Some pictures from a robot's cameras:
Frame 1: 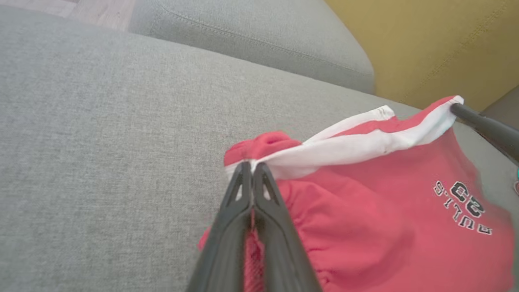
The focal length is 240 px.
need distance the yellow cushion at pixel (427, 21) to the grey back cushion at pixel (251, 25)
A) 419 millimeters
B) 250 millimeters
A) 419 millimeters
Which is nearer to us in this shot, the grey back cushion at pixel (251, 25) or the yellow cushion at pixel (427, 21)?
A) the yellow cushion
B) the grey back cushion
B) the grey back cushion
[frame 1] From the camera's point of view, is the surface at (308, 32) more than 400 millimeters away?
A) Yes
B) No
A) Yes
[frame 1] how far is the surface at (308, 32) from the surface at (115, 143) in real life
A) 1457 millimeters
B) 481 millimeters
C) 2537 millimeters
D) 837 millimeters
B) 481 millimeters
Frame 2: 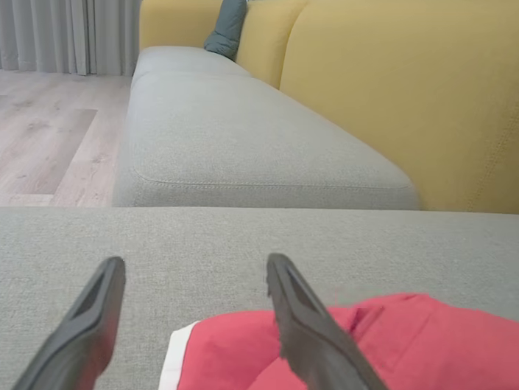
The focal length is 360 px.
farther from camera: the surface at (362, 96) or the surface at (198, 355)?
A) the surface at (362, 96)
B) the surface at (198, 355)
A) the surface at (362, 96)
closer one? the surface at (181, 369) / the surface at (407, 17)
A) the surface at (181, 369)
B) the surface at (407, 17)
A) the surface at (181, 369)
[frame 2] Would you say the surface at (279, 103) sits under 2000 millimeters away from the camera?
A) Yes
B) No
A) Yes
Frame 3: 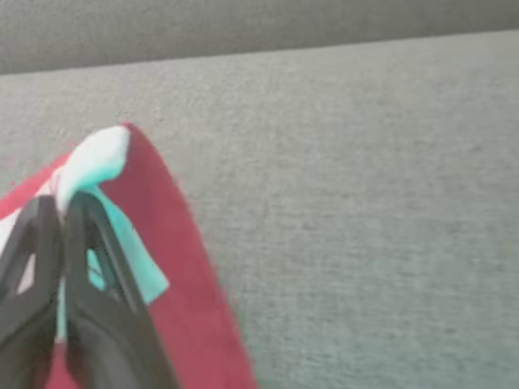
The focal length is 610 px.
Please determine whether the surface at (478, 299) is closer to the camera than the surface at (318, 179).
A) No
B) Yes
B) Yes
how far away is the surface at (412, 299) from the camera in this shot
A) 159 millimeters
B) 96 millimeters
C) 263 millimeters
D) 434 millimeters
A) 159 millimeters
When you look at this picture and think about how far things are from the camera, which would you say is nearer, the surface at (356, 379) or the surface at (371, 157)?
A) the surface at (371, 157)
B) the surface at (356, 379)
B) the surface at (356, 379)
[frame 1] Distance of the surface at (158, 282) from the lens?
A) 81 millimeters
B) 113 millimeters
B) 113 millimeters
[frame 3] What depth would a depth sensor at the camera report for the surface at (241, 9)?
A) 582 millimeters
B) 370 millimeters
B) 370 millimeters
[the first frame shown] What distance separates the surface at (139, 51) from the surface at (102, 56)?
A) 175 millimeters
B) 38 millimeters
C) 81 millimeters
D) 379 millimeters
B) 38 millimeters
